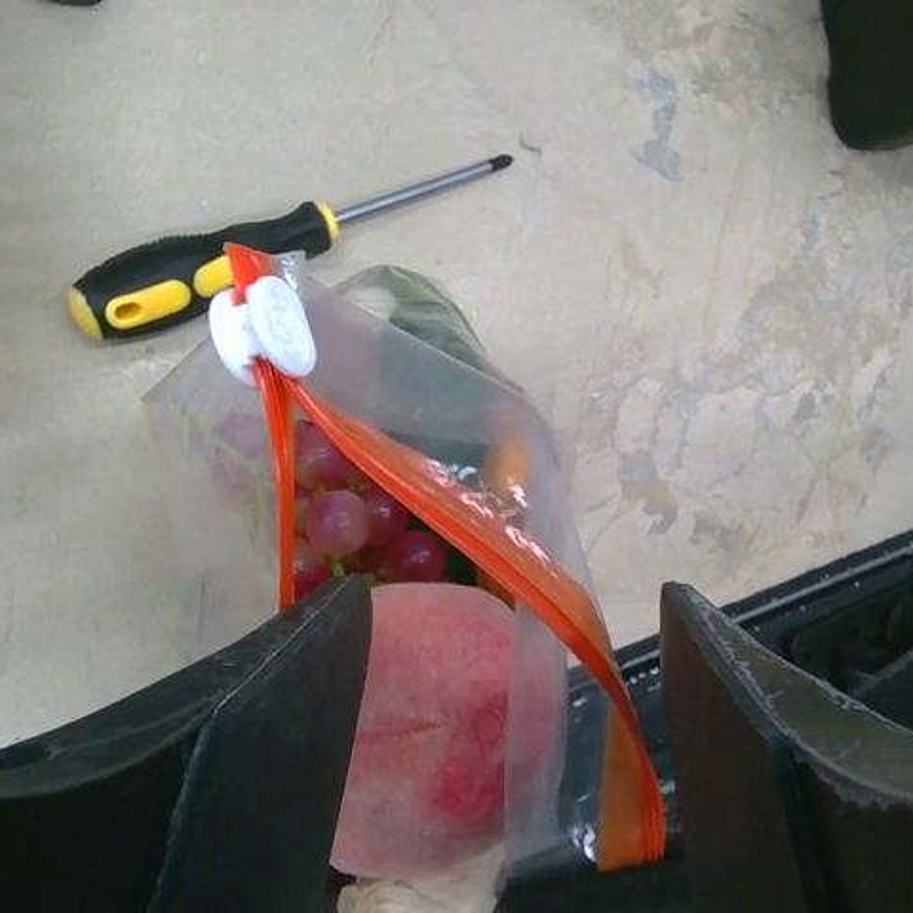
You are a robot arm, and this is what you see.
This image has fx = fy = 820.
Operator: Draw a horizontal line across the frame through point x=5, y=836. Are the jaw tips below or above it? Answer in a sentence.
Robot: The jaw tips appear above point x=5, y=836 in the frame.
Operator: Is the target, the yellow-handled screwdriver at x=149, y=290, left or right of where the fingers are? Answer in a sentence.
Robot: In the photo, the yellow-handled screwdriver at x=149, y=290 is found to the left of the gripper.
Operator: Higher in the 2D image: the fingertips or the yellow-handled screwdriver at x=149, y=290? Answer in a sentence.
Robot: The yellow-handled screwdriver at x=149, y=290 is higher in the 2D image.
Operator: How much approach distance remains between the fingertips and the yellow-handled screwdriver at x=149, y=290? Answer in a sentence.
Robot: Counting only the direction the gripper points, the yellow-handled screwdriver at x=149, y=290 is ahead of the jaw tips by 0.159 meters.
